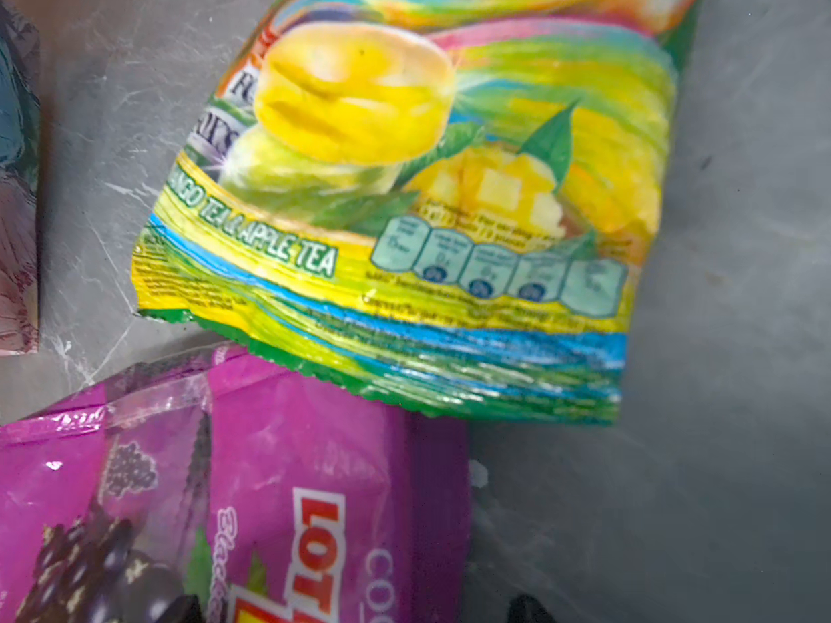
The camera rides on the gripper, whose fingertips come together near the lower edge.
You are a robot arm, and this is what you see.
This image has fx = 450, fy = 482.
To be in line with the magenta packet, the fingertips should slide 3.1 cm left.
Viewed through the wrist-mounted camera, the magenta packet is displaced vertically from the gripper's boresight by 1.4 cm up.
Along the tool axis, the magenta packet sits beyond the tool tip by 2.5 cm.
